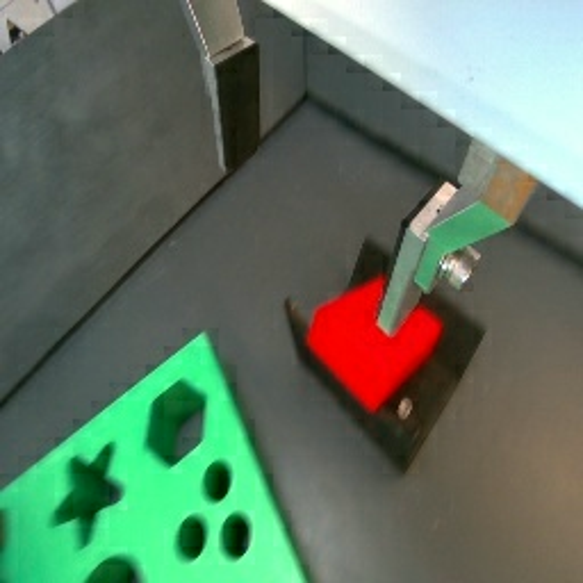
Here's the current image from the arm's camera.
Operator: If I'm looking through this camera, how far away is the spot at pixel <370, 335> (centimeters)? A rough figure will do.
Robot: About 26 cm.
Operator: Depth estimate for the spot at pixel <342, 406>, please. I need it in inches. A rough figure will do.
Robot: About 12 in.
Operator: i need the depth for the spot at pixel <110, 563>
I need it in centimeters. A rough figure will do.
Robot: About 25 cm.
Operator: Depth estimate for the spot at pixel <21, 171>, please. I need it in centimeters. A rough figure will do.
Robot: About 37 cm.
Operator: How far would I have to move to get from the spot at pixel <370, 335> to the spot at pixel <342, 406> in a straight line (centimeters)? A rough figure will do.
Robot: About 7 cm.
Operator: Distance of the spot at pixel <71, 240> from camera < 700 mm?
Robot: Yes.
